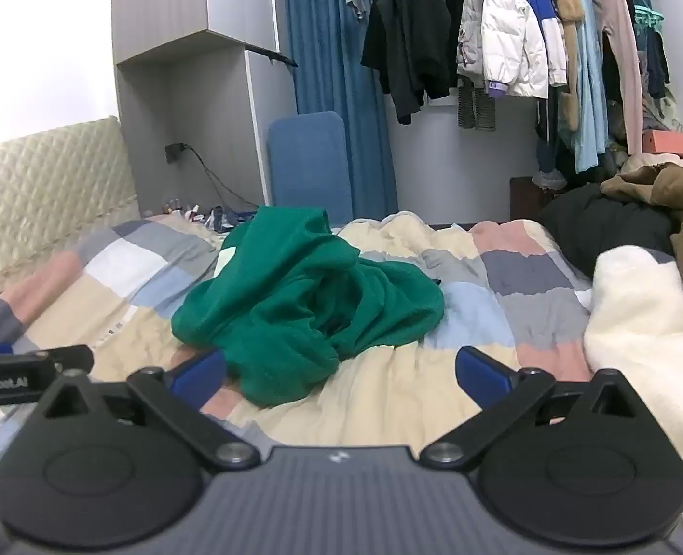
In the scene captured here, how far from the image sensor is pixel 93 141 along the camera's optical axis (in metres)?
1.037

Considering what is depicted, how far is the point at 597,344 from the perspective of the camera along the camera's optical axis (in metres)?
0.410

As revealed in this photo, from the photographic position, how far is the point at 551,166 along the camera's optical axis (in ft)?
7.181

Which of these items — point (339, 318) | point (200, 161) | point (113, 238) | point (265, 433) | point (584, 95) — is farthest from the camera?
point (200, 161)

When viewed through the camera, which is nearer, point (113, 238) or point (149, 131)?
point (113, 238)

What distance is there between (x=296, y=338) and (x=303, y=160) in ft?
4.637

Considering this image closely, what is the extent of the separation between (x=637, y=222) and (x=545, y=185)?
178.6 cm

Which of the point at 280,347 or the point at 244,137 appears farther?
the point at 244,137

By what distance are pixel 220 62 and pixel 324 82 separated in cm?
110.7

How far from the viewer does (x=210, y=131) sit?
161.5 centimetres

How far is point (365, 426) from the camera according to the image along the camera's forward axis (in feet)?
1.156

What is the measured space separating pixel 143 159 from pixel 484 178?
232.0 centimetres

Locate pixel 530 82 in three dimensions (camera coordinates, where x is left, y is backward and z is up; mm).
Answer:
(-802, -1206, 819)

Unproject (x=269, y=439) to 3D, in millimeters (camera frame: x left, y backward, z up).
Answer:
(83, -378, -186)

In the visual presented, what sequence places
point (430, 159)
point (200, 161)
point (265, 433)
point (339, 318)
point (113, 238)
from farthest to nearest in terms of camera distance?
point (430, 159) → point (200, 161) → point (113, 238) → point (339, 318) → point (265, 433)

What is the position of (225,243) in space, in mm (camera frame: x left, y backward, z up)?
(329, -986, 95)

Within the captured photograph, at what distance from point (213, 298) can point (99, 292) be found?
43.1 centimetres

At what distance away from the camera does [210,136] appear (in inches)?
64.07

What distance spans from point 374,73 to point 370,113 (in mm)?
320

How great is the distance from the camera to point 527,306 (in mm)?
579

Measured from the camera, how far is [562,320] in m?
0.516

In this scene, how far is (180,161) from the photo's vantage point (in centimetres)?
169.5
